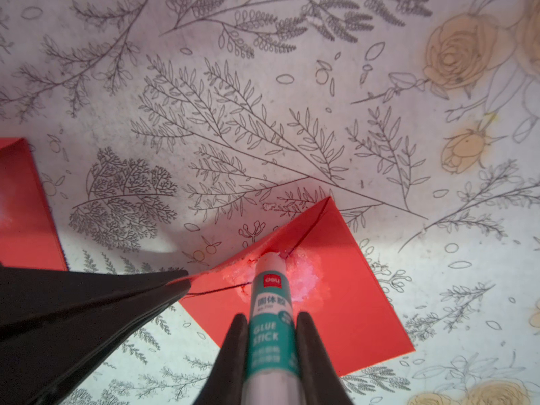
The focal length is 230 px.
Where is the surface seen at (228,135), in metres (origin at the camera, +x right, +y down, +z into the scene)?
(-0.021, -0.031, 0.114)

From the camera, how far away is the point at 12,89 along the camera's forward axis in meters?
0.106

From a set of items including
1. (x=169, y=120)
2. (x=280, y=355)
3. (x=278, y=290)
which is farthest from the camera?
(x=169, y=120)

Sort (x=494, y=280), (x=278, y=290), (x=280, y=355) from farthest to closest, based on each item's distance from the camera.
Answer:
(x=494, y=280)
(x=278, y=290)
(x=280, y=355)

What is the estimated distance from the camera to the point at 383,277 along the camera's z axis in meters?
0.139

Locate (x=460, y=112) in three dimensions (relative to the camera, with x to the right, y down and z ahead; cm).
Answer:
(9.4, -4.1, 11.0)

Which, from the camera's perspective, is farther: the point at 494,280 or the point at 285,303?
the point at 494,280

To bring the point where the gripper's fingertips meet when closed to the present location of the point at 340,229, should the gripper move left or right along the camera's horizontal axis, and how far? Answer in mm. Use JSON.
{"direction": "right", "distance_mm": 39}

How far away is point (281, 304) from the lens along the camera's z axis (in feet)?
0.277

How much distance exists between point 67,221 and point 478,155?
226 millimetres

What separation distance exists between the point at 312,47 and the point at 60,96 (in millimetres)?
121

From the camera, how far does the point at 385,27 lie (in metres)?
0.099

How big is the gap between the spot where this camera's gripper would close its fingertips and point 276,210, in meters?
0.055

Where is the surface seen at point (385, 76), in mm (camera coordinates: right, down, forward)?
(54, -55, 105)

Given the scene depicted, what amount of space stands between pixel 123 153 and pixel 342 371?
19.1 centimetres

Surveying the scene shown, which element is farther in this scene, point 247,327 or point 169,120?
point 169,120

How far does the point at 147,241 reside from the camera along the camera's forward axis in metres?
0.134

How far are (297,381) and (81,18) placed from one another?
0.154 metres

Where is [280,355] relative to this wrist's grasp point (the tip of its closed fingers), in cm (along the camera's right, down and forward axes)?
(0.2, -0.7, -2.9)

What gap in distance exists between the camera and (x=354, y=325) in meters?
0.147

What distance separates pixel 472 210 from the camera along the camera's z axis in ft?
0.412

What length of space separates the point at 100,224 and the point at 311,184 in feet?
0.398

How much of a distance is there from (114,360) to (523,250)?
0.907 ft

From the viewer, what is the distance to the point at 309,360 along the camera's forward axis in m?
0.062

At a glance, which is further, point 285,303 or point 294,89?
point 294,89

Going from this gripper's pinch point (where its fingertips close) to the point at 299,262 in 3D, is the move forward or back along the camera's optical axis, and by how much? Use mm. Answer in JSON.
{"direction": "forward", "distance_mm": 39}

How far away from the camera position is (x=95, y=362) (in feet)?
0.313
